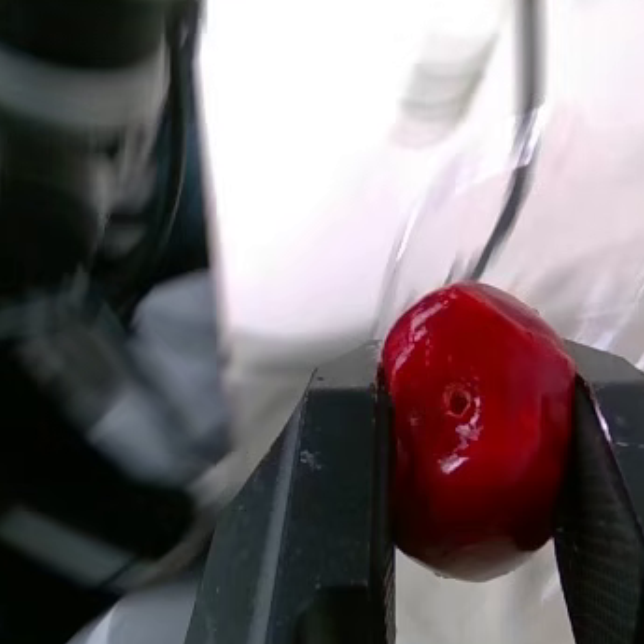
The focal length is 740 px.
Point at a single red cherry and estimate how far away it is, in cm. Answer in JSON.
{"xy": [476, 424], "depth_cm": 7.3}
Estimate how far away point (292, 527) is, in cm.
6.0
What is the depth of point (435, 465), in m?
0.073
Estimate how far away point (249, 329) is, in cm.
34.5
